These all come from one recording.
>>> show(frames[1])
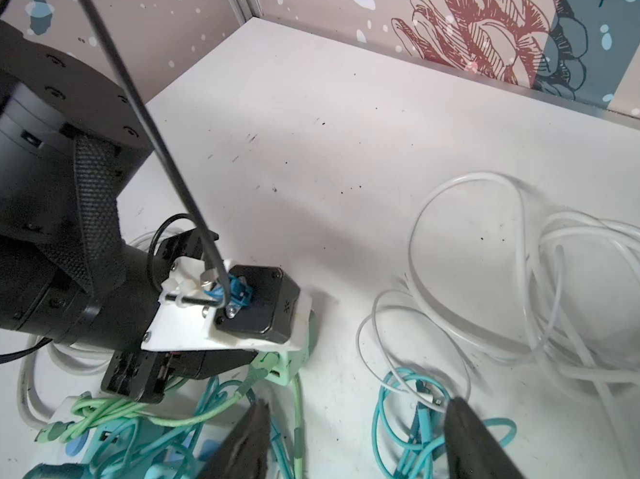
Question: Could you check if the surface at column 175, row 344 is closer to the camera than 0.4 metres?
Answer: yes

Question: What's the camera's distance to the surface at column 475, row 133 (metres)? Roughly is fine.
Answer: Maybe 0.35 metres.

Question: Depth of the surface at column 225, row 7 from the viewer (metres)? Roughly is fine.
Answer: The surface at column 225, row 7 sits about 0.64 metres away.

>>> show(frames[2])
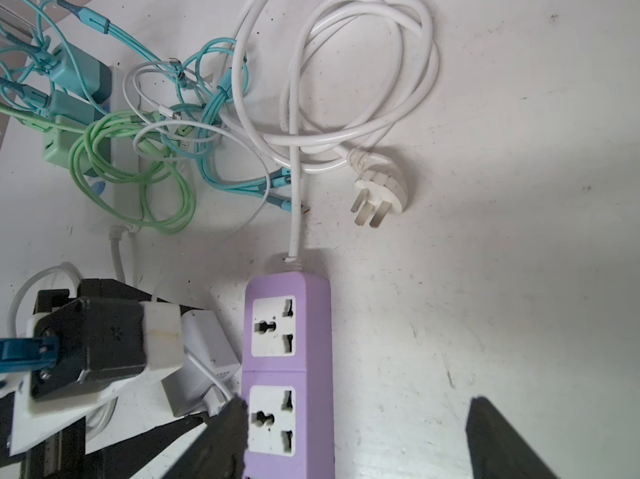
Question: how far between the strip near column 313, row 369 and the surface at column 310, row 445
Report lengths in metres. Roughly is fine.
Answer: 0.04 metres or so.

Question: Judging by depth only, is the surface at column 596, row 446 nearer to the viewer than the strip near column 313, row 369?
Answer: yes

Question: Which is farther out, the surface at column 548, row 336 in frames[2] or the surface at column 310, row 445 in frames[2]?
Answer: The surface at column 310, row 445 in frames[2] is deeper.

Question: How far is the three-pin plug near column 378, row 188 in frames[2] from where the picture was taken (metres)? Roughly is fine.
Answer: The depth is 0.19 metres.

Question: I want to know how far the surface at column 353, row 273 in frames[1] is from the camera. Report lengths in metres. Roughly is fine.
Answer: That's 0.31 metres.

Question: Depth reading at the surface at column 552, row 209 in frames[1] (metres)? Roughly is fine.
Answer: It's roughly 0.29 metres from the lens.

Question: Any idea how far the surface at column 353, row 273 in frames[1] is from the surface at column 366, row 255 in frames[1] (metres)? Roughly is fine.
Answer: They're about 0.02 metres apart.

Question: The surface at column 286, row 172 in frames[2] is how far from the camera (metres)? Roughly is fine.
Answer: 0.26 metres from the camera.

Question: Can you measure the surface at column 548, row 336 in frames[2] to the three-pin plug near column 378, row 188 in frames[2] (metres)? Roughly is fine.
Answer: Close to 0.12 metres.

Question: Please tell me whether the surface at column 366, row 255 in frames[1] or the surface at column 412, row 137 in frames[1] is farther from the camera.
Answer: The surface at column 412, row 137 in frames[1] is deeper.

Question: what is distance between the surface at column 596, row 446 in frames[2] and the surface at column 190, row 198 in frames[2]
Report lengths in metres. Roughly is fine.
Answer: About 0.33 metres apart.

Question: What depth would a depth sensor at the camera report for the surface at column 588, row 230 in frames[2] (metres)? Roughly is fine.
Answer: It's about 0.15 metres away.

